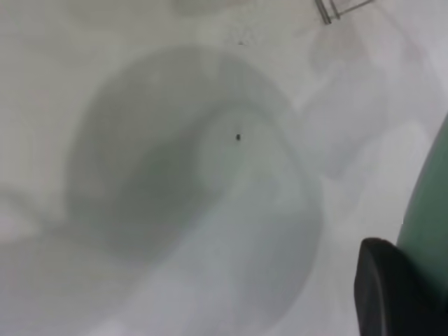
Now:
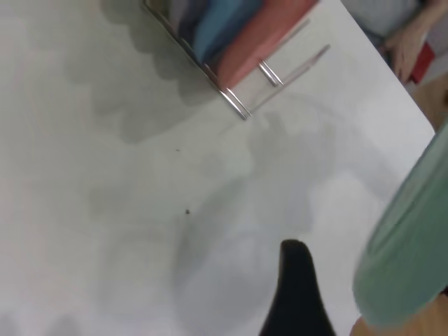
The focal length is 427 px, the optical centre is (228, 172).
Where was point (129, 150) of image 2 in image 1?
[176, 28]
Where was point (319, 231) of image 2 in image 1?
[379, 192]
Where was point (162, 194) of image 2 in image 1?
[209, 105]
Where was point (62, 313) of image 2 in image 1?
[47, 258]
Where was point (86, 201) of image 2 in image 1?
[104, 91]
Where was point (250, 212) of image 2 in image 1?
[311, 153]
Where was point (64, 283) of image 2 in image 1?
[55, 213]
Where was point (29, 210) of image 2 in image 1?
[13, 86]
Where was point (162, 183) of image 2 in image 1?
[212, 89]
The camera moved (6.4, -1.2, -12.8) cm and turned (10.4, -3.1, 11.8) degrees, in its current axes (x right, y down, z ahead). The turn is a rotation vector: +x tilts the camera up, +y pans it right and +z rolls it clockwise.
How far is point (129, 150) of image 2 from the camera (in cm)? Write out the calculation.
Same point in image 1: (176, 28)
Lens distortion: small
Corrected for the turn = (176, 28) rotated by (-10.4, 3.1, -11.8) degrees = (182, 121)
Parallax in x = 182 − 129 = 53 px
Pixels from centre = 182 − 228 = -46 px
Depth = (focal length × move right − pixels from centre × move ahead) / parallax = (427 × 6.4 − (-46) × (-12.8)) / 53 = (2732.8 − 588.8) / 53 = 2144 / 53 = 40.5 cm
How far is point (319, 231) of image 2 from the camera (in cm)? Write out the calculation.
Same point in image 1: (379, 192)
Lens distortion: small
Corrected for the turn = (379, 192) rotated by (-10.4, 3.1, -11.8) degrees = (418, 236)
Parallax in x = 418 − 319 = 99 px
Pixels from centre = 418 − 228 = 190 px
Depth = (focal length × move right − pixels from centre × move ahead) / parallax = (427 × 6.4 − 190 × (-12.8)) / 99 = (2732.8 − (-2432)) / 99 = 5164.8 / 99 = 52.2 cm
